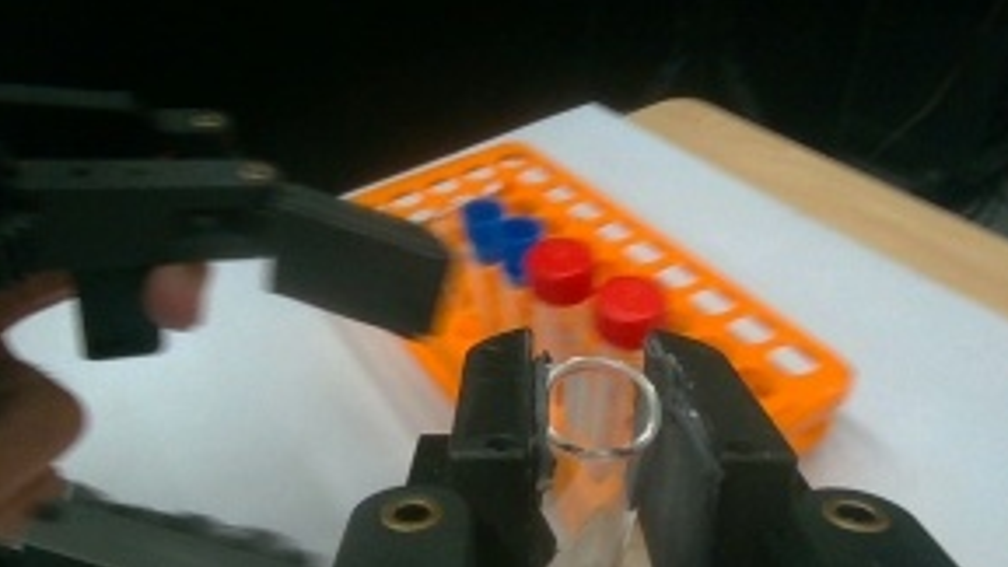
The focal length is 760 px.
Q: The orange rack seen at [796, 372] is fixed in place; which horizontal direction should the red cap seen at [631, 295] be shifted to reach it?
A: Right
Q: Is the red cap seen at [631, 295] slimmer than 4.3 centimetres? True or false?
A: True
